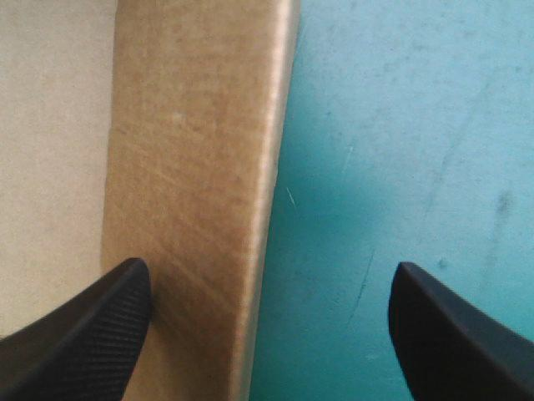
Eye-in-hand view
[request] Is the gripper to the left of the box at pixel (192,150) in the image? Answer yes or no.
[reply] no
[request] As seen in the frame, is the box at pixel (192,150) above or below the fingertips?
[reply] above
